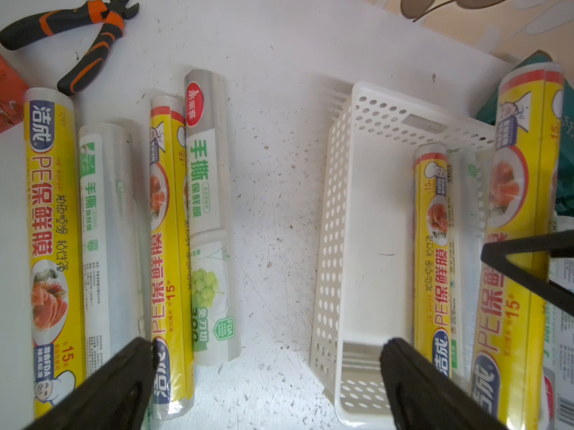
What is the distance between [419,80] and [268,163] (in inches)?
13.14

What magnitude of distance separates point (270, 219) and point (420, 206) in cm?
21.6

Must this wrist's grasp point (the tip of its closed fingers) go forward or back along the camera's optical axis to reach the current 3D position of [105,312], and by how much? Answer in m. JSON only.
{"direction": "forward", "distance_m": 0.105}

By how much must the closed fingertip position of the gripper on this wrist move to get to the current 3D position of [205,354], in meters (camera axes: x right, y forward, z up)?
(-0.070, 0.127, -0.074)

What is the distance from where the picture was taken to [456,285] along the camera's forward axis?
0.340 meters

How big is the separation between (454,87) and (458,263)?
0.325 meters

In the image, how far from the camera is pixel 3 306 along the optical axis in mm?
213

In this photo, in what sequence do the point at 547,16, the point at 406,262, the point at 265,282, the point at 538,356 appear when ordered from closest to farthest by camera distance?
the point at 538,356 < the point at 265,282 < the point at 406,262 < the point at 547,16

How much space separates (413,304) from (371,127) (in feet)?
0.793

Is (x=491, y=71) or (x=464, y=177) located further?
(x=491, y=71)

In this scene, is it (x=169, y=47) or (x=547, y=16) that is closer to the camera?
(x=169, y=47)

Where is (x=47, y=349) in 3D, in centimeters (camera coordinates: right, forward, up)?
(-20.2, 18.8, -10.7)

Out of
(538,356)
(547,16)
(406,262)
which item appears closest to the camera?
(538,356)

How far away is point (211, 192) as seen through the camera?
0.816 feet

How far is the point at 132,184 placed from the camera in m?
0.245

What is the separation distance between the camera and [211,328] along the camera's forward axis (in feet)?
0.738

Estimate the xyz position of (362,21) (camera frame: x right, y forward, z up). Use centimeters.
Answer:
(13.4, 44.3, 32.7)

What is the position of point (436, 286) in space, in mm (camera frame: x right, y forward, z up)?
(191, 328, -86)

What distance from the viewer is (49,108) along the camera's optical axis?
0.736 ft

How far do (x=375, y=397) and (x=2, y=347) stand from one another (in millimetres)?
366

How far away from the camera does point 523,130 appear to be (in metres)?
0.213

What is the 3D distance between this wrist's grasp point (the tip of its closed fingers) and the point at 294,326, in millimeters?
217

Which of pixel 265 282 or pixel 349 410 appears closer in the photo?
pixel 349 410

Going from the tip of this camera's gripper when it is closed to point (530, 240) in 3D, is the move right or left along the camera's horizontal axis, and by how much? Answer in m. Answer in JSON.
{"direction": "right", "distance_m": 0.185}

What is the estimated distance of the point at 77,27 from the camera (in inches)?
11.18

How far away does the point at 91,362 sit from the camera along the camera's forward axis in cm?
19.3

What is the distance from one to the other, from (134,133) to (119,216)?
11.5cm
